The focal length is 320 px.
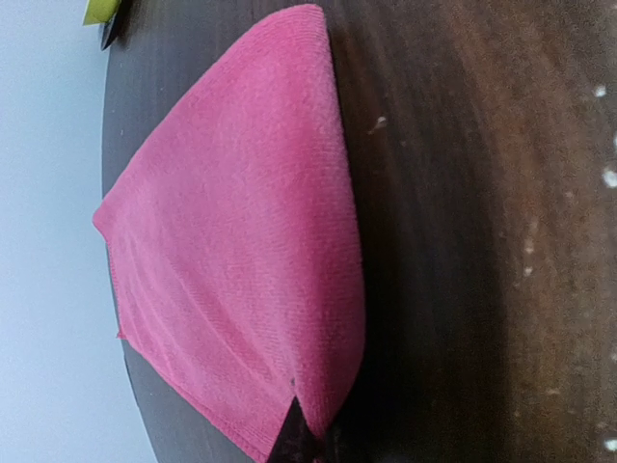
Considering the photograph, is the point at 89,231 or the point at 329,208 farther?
the point at 89,231

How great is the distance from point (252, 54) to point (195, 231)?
76 mm

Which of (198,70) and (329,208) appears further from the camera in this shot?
(198,70)

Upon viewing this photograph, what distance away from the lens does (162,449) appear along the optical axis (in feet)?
1.07

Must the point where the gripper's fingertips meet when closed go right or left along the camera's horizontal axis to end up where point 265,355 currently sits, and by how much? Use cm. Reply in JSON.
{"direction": "left", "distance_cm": 1.8}

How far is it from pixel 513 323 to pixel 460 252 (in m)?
0.02

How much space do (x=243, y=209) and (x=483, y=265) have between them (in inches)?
2.79

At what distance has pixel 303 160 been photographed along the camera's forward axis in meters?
0.08

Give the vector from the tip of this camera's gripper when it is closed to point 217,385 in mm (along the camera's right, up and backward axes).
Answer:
(-47, -13, -41)

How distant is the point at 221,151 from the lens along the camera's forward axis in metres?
0.11

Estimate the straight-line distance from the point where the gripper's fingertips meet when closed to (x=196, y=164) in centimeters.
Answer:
10.3

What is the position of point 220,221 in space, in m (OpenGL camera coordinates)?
(-0.035, 0.007, -0.114)

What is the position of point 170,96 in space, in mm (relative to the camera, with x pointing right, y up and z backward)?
(-93, 91, -177)

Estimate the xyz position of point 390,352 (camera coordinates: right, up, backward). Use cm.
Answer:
(1.9, -2.9, -7.9)

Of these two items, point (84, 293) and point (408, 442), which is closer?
point (408, 442)

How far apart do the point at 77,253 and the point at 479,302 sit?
0.48 metres

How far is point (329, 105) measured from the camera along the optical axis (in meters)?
0.08

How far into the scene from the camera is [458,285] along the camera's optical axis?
0.07 m

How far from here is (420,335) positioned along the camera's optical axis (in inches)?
2.86

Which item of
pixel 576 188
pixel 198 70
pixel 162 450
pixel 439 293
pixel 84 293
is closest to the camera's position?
pixel 576 188

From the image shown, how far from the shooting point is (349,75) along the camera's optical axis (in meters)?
0.08

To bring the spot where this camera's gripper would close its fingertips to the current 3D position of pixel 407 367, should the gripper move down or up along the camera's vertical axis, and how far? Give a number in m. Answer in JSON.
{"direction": "up", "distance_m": 0.021}

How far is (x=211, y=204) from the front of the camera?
0.12 metres

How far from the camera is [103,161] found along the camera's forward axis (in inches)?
15.17

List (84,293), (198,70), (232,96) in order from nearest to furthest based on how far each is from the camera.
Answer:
1. (232,96)
2. (198,70)
3. (84,293)

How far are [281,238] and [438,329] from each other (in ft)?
0.15
